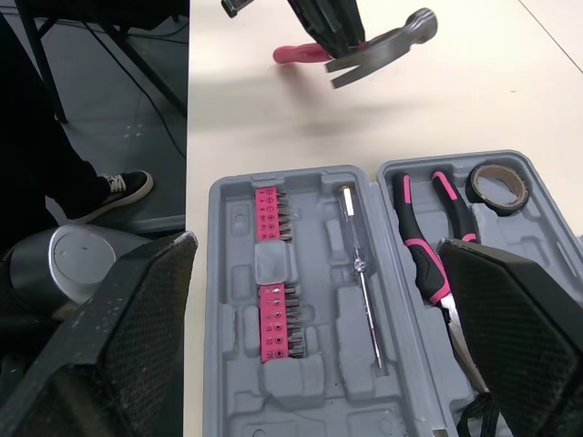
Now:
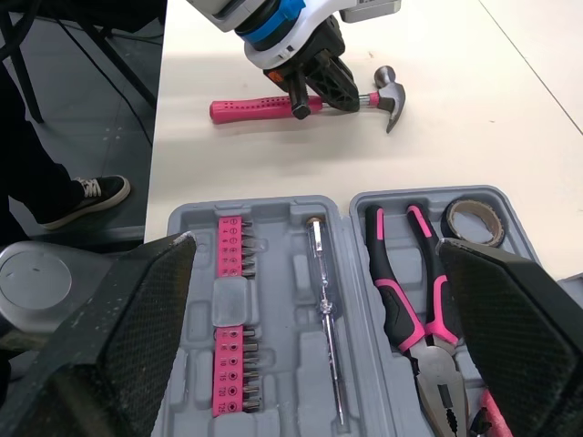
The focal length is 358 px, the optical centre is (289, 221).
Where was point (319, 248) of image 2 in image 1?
[350, 213]
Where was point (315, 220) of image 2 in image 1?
[345, 188]
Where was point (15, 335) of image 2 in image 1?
[70, 307]
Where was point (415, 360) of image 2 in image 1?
[446, 310]
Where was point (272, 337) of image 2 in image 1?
[311, 295]
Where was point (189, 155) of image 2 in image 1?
[222, 135]
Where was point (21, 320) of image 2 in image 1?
[75, 294]
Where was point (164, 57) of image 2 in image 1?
[191, 46]
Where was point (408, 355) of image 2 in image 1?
[439, 306]
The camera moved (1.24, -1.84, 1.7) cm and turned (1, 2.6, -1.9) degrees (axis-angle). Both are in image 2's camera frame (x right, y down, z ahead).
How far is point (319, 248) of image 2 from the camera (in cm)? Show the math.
Match in image 1: (350, 213)
Lens distortion: small
Without the rotation = (350, 213) rotated by (-1, -2.6, 1.9) degrees = (334, 221)
Shift in y = 221 - 248 = -27 px
Pixels from centre = 221 - 221 = 0 px
Depth = (focal length * move down - pixels from centre * move ahead) / shift = (358 * (-1.84) - 0 * 1.7) / (-27) = (-658.72 - 0) / (-27) = -658.72 / (-27) = 24.4 cm
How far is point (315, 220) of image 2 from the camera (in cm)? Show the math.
Match in image 1: (345, 188)
Lens distortion: small
Without the rotation = (345, 188) rotated by (-1, -2.6, 1.9) degrees = (329, 196)
Shift in y = 196 - 220 = -24 px
Pixels from centre = 196 - 221 = -25 px
Depth = (focal length * move down - pixels from centre * move ahead) / shift = (358 * (-1.84) - (-25) * 1.7) / (-24) = (-658.72 - (-42.5)) / (-24) = -616.22 / (-24) = 25.7 cm
